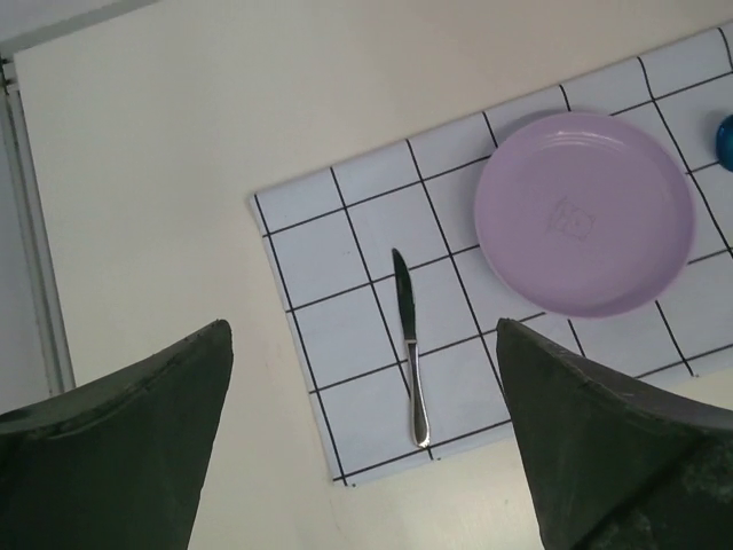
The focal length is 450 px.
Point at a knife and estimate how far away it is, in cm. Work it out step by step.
Pixel: (411, 345)
Edge pixels: (399, 251), (422, 447)
Size in pixels = √((422 − 399)² + (447 − 251)²) = 197 px
True size ≈ 18.7 cm
Distance from the camera = focal length × true size / size in pixels = 450 × 18.7 / 197 = 42.7 cm
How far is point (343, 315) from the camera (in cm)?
44.0
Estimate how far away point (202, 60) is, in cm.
50.2
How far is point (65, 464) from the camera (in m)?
0.068
